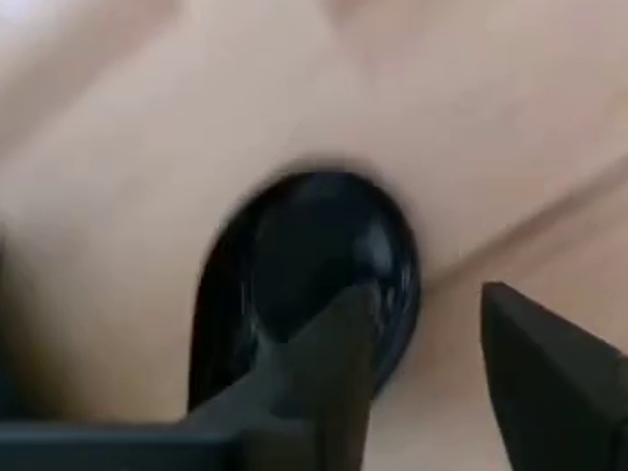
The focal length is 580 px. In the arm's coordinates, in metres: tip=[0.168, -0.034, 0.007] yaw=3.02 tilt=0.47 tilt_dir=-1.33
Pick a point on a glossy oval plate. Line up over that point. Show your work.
Glossy oval plate: at (321, 251)
Spot straight below the gripper: (440, 305)
Offset right in the image: about -0.027 m
Offset up in the image: about 0.013 m
Image right, in the arm's axes = (cos(yaw), sin(yaw)) = (cos(3.02), sin(3.02)) = (-0.993, 0.121)
Image up, in the arm's axes = (-sin(yaw), cos(yaw)) = (-0.121, -0.993)
Move = offset right * image right + offset up * image up = -0.027 * (-0.993, 0.121) + 0.013 * (-0.121, -0.993) = (0.025, -0.016) m
Target = tip + move = (0.168, -0.034) + (0.025, -0.016) = (0.193, -0.050) m
Distance to move = sqrt(0.025^2 + (-0.016)^2) = 0.030 m
Already lined up (within 0.02 m)? 0.030 >= 0.02, so no
